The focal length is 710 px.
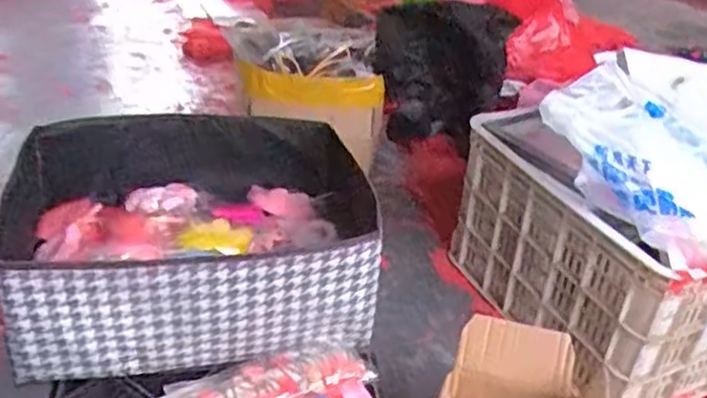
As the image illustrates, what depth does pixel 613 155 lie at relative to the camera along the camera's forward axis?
0.97 metres

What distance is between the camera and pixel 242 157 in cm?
112.1

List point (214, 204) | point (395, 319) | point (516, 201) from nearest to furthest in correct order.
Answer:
point (214, 204), point (516, 201), point (395, 319)

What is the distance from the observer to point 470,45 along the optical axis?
1.54 meters

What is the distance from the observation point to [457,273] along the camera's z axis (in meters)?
1.31

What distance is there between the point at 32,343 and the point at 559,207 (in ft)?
2.38

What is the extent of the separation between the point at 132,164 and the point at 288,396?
1.513 feet

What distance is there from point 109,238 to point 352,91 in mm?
681

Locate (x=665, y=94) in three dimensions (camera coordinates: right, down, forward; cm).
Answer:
(48.4, -16.2, 108.2)

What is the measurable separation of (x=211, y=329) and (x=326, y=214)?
11.82 inches

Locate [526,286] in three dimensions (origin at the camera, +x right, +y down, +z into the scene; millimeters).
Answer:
(300, 152, 1224)

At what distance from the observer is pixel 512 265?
4.051 feet

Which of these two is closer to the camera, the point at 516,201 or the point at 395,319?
the point at 516,201

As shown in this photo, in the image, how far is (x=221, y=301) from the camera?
0.80 metres

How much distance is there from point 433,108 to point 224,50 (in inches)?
28.76

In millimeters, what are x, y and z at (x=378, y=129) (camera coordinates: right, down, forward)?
(55, -153, 1563)

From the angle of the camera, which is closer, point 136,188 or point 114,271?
point 114,271

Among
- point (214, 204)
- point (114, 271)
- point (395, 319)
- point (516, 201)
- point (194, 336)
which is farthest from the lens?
point (395, 319)

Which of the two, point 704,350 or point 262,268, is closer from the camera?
point 262,268

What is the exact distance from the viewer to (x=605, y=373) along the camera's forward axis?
0.82 meters

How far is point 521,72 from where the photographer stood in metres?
1.61

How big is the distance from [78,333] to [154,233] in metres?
0.19

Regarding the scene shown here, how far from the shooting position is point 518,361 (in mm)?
888
